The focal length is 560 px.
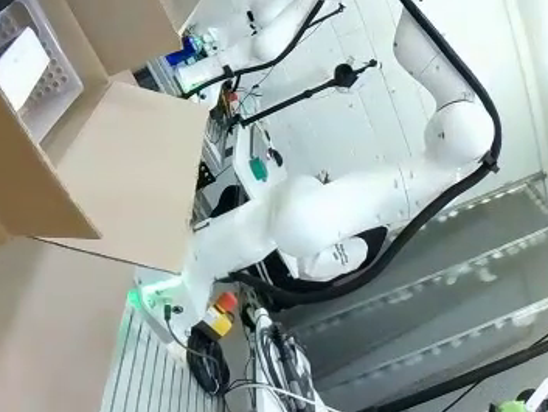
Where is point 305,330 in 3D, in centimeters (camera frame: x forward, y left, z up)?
(366.7, -20.5, -82.3)

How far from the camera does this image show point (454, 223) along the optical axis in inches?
151.84

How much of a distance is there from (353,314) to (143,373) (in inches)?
111.85

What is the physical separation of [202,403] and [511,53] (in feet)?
10.381

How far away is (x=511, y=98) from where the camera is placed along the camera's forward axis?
3.531 m

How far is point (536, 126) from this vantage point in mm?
3632

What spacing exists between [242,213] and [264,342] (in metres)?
0.405

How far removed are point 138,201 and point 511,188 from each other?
393.8cm

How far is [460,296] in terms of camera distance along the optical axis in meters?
3.452

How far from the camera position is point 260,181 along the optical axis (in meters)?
2.291

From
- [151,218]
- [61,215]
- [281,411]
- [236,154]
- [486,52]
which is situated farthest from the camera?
[486,52]

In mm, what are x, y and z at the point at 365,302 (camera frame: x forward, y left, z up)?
(3659, -608, -636)

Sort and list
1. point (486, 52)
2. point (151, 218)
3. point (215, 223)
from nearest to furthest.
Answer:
point (151, 218) < point (215, 223) < point (486, 52)

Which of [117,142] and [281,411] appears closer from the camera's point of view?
[117,142]

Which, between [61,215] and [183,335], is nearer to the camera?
[61,215]

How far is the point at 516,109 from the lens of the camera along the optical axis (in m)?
3.573

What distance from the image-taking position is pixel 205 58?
6.425 ft

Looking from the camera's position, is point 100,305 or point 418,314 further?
point 418,314

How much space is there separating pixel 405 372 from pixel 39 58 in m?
3.113

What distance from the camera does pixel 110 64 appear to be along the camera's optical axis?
65.0 cm

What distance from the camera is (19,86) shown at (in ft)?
1.559

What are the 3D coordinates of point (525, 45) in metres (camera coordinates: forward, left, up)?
(3.315, -1.619, 1.067)

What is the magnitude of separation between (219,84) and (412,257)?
2.248 metres
